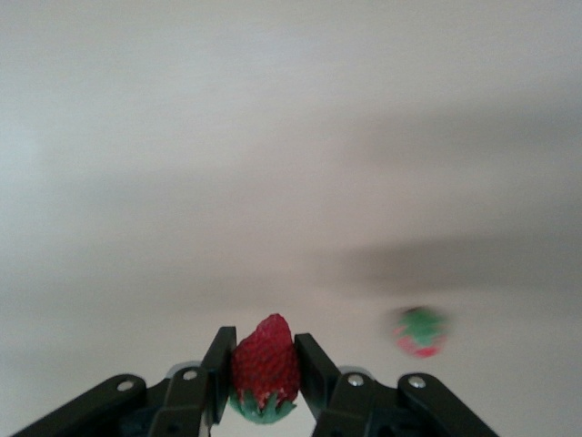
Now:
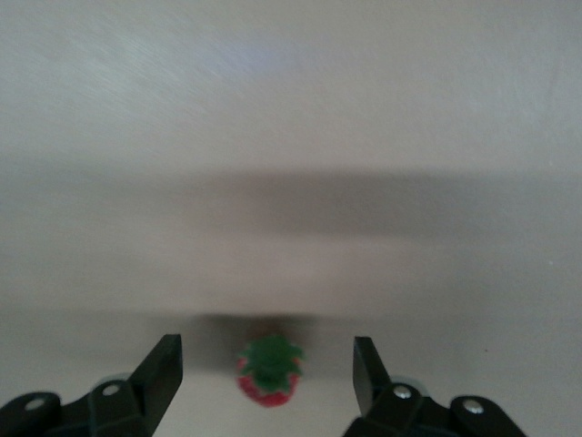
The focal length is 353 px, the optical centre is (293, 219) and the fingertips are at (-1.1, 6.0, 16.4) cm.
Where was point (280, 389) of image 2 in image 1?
[430, 344]
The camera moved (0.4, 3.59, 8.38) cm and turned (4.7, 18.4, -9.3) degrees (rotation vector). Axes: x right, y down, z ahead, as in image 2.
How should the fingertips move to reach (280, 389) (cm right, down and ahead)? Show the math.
In image 1: (430, 344)
Lens distortion: small
Without the rotation = (430, 344) rotated by (-4.7, -18.4, 9.3) degrees = (290, 380)
Disparity in x = 290 - 280 = 10 px
Pixels from centre = 290 - 293 = -3 px
Depth = (focal length * move right - pixels from centre * move ahead) / disparity = (353 * 0.4 - (-3) * 8.38) / 10 = (141.2 - (-25.14)) / 10 = 166.34 / 10 = 16.6 cm
Right of the camera = (x - centre x) * depth / focal length = (280 - 293) * 16.6 / 353 = -0.6 cm
Down from the camera = (y - centre y) * depth / focal length = (389 - 219) * 16.6 / 353 = 8.0 cm
Offset = (right, down, depth) - fingertips = (-0.6, 8.0, 16.6) - (-1.1, 6.0, 16.4) = (0.5, 2.0, 0.2) cm
Is that point where the fingertips would close? no
